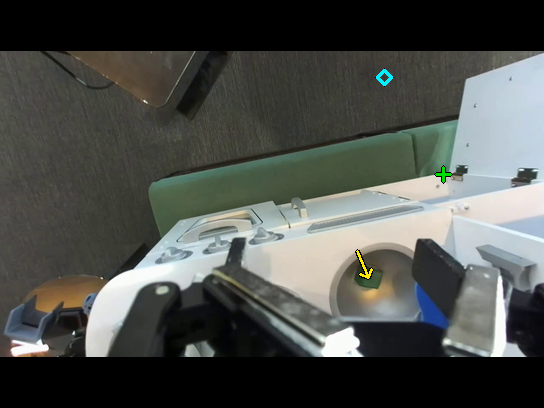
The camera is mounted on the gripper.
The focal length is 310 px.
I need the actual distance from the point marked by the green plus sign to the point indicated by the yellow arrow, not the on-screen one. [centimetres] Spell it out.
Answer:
forty-five centimetres
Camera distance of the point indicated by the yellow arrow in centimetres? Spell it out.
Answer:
forty-eight centimetres
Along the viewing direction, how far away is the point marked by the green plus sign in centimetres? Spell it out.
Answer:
seventy-eight centimetres
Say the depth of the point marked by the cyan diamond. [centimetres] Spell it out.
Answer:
one hundred seventeen centimetres
